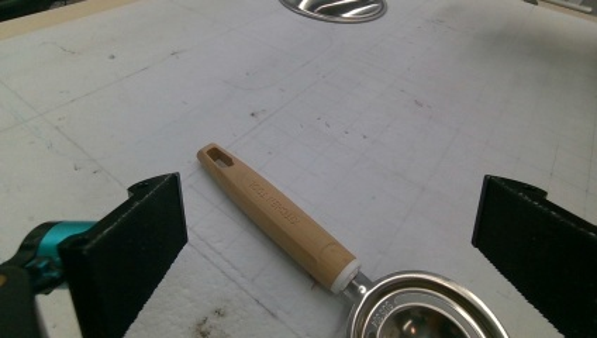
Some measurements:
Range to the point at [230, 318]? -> 14.3 cm
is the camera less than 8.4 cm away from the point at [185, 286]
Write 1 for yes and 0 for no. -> 0
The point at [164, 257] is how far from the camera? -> 8.1 cm
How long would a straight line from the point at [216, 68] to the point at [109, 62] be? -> 9.5 cm
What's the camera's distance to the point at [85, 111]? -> 22.8 cm
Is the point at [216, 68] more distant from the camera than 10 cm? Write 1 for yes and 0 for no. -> 1
